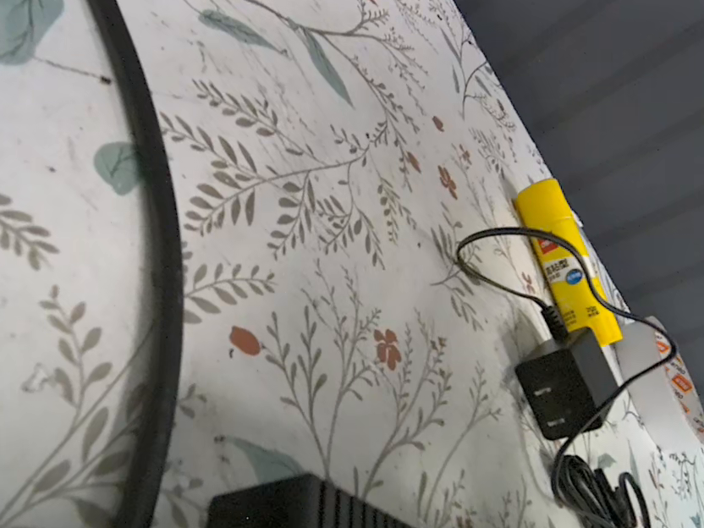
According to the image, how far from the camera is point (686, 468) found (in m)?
0.45

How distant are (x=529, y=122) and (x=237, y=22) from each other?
37.6 cm

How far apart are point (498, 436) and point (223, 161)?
0.479 feet

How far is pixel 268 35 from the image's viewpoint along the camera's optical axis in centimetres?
21.2

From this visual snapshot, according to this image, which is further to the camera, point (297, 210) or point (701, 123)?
point (701, 123)

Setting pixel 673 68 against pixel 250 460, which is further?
pixel 673 68

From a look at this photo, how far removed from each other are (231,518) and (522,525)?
151mm

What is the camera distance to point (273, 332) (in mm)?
148

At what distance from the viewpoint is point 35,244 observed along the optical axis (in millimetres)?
104

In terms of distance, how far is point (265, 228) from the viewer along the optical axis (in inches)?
6.42

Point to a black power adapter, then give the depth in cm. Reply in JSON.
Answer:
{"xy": [564, 387], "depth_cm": 25.7}

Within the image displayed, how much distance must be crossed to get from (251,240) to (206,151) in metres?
0.03

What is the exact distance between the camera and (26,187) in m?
0.11

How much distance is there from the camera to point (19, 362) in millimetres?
92

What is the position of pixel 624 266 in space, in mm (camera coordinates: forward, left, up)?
(549, -241, -6)

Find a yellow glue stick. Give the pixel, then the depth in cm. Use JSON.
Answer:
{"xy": [564, 272], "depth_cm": 34.8}

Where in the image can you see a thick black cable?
(168,250)

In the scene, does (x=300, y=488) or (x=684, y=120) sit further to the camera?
(x=684, y=120)

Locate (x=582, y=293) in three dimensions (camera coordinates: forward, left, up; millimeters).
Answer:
(343, -129, -17)

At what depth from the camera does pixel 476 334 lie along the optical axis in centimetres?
24.9
